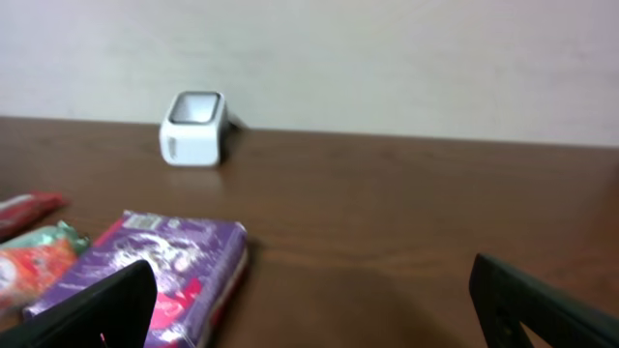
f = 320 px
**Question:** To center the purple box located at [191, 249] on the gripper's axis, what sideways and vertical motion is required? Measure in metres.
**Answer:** To line the gripper up with the purple box located at [191, 249] in its own frame, it should move 0.094 m left and 0.092 m down.

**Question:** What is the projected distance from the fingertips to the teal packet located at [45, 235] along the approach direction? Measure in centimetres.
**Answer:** About 17.5 cm.

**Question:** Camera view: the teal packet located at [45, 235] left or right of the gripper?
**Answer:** Looks like left.

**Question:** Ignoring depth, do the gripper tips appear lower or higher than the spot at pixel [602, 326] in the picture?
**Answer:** In the picture, the gripper tips appear higher than the spot at pixel [602, 326].

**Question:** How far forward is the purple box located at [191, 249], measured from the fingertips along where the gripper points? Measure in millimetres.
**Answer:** 133 mm from the fingertips.

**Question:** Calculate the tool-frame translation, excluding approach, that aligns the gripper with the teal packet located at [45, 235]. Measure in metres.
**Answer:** To center the teal packet located at [45, 235] on the tool axis, the gripper moves 0.254 m left and 0.109 m down.

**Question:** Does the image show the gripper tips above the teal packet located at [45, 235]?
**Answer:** No.

